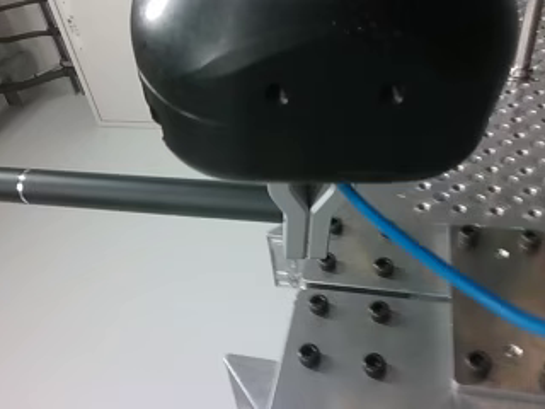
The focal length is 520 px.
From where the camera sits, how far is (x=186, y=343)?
1.114m

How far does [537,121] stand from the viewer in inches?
14.34

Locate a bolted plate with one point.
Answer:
(413, 339)

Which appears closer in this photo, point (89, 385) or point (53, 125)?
point (89, 385)

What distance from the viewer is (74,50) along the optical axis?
1.637 metres

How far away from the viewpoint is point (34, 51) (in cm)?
190.8

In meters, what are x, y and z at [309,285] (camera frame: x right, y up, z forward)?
(0.020, -0.044, 0.278)

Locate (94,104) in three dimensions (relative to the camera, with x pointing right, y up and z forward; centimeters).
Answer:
(-60.1, 33.6, 175.8)

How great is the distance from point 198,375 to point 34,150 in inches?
43.02

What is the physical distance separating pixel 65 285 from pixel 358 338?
118.3 centimetres

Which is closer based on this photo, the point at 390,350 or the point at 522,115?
the point at 390,350

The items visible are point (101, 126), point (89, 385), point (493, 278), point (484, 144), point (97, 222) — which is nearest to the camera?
point (493, 278)

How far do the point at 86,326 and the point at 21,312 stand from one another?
0.183 m

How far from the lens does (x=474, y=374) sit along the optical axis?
0.219 meters

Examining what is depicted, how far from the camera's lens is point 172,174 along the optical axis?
1551mm

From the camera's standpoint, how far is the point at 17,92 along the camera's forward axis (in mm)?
1985

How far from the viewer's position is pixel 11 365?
1.124 meters

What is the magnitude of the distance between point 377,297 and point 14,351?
1.124 m
